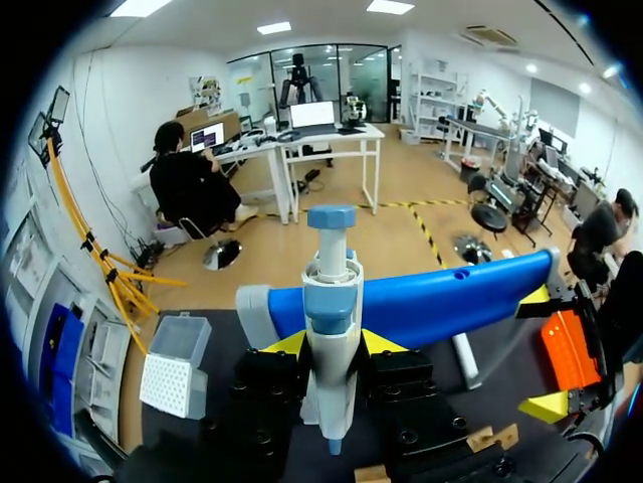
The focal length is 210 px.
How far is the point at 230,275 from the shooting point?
4.933ft

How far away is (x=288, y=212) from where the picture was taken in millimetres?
1928

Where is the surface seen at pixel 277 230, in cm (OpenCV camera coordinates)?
(-47.4, -18.5, 182.9)

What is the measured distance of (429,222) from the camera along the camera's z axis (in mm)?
1787

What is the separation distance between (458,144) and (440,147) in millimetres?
709

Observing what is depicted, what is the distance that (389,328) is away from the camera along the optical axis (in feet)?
0.460

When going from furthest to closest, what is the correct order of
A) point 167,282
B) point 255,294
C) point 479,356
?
point 167,282
point 479,356
point 255,294

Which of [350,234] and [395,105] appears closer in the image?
[350,234]

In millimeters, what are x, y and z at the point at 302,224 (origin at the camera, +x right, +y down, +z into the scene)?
(-256, -240, 1869)

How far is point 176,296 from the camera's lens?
1367mm

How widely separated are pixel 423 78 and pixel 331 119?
127.78 inches

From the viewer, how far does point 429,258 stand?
4.908ft

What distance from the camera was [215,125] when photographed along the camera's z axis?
54.98 inches

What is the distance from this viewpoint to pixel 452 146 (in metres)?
3.463

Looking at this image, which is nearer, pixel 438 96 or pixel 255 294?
pixel 255 294

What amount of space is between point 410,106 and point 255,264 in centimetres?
424.3

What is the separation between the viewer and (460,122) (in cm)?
223.3

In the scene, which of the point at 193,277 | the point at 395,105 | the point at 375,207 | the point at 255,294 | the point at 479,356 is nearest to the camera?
the point at 255,294

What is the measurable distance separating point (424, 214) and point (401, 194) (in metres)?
0.397

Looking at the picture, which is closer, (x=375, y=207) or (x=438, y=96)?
(x=375, y=207)

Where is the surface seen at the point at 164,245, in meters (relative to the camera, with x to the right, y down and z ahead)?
(-1.814, -0.076, 1.789)

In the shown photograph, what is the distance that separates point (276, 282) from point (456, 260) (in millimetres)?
1356

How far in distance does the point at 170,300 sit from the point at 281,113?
4.706 m
